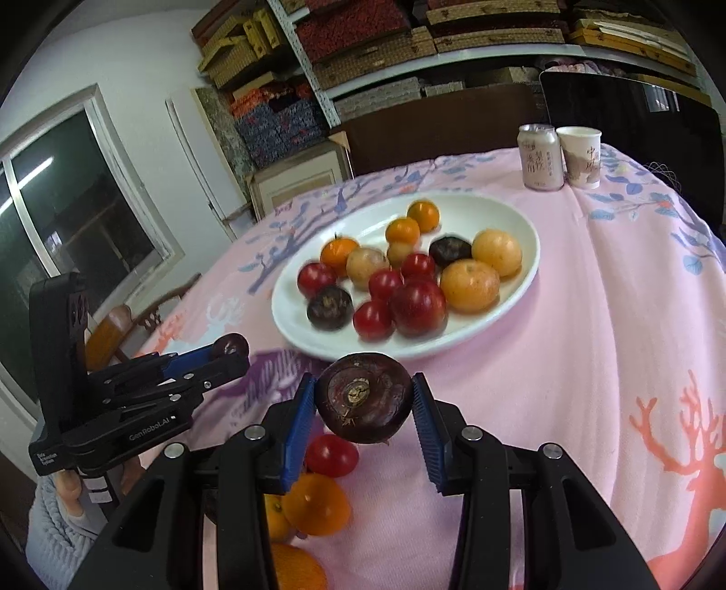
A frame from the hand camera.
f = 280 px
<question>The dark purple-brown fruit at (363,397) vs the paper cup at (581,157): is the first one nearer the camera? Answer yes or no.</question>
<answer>Yes.</answer>
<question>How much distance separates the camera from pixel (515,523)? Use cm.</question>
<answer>It's 9.0 centimeters away.</answer>
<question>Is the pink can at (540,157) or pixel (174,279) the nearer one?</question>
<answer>The pink can at (540,157) sits closer.</answer>
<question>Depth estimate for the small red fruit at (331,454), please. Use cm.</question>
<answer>The depth is 14.1 centimeters.</answer>
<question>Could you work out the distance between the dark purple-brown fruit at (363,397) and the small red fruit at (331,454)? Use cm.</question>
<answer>Estimated: 6.2 centimeters.</answer>
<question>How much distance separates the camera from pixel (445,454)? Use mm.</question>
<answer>It's about 68 millimeters away.</answer>
